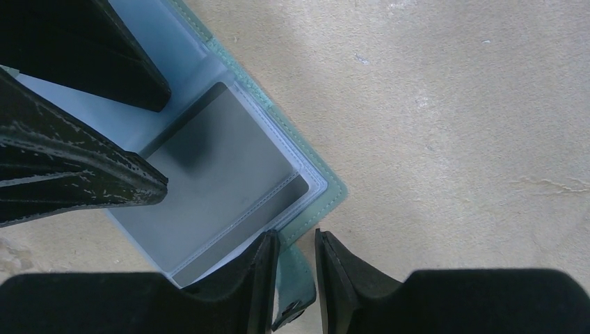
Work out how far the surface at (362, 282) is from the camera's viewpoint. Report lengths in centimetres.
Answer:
approx. 7.8 centimetres
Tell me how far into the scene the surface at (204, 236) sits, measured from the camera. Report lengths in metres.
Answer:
approx. 0.152 metres
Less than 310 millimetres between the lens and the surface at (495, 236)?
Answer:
yes
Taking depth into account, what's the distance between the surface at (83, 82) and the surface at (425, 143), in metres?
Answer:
approx. 0.156 metres
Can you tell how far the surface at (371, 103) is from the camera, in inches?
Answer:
approx. 5.9 inches
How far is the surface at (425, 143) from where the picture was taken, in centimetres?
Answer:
approx. 15.1 centimetres
